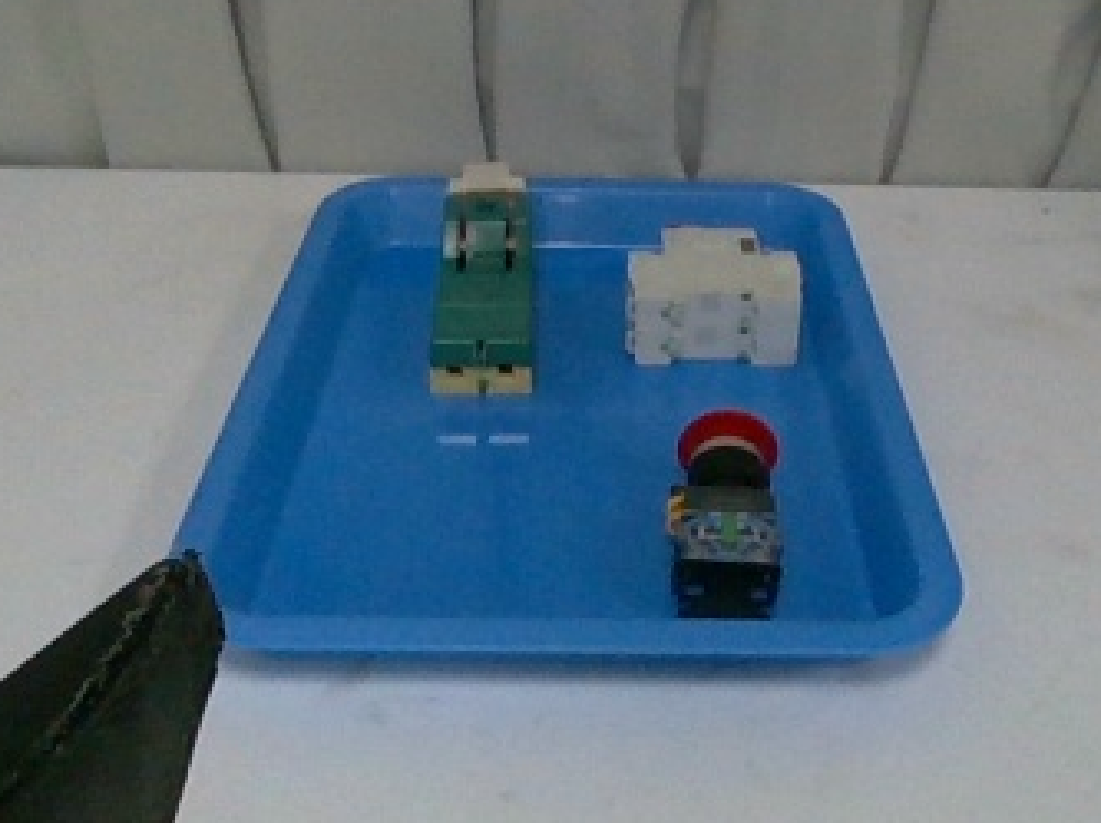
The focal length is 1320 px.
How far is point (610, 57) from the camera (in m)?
0.704
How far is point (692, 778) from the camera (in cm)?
40.8
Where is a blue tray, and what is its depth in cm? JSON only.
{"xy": [371, 513], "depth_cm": 51.3}
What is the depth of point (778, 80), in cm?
71.3
